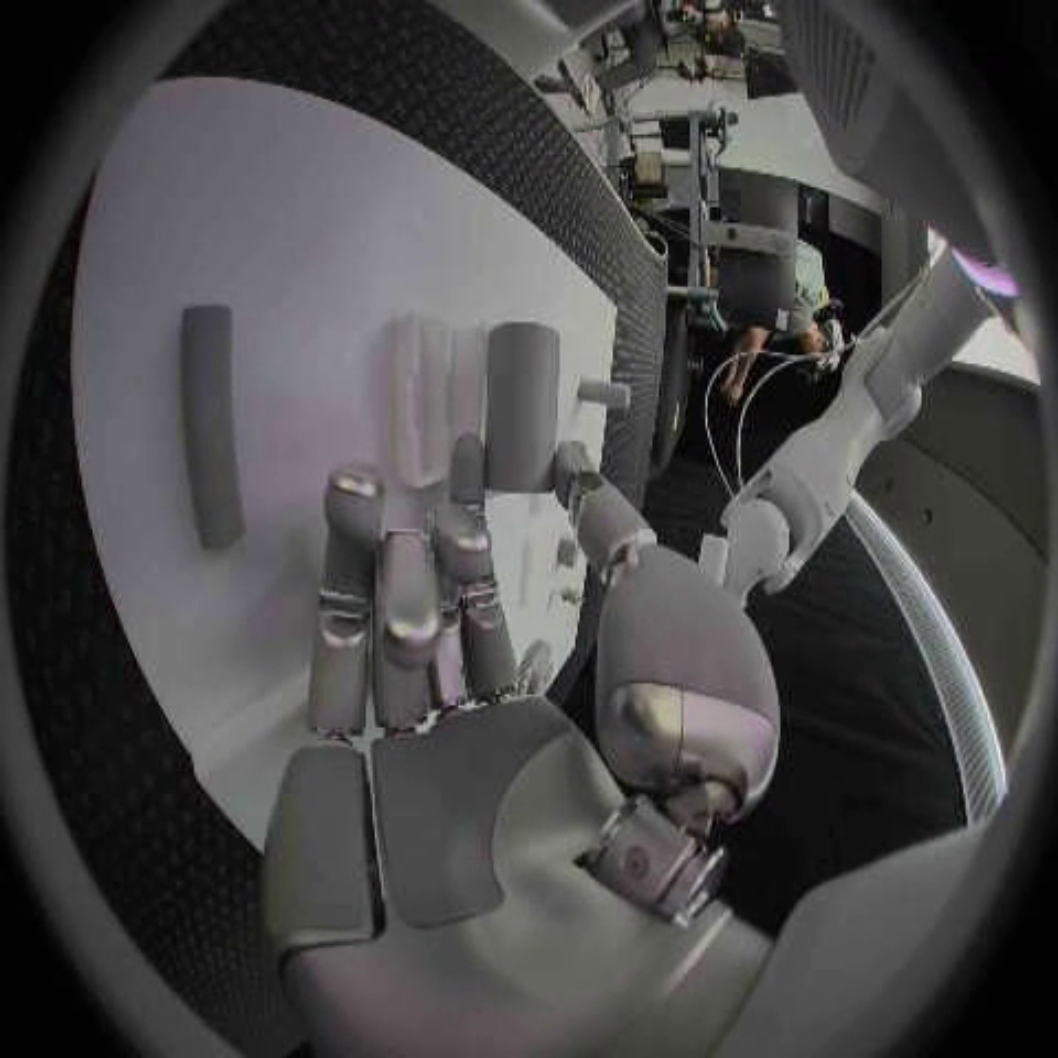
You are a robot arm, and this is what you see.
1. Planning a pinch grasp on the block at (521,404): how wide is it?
3.1 cm
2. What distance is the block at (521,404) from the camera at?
12.6 cm
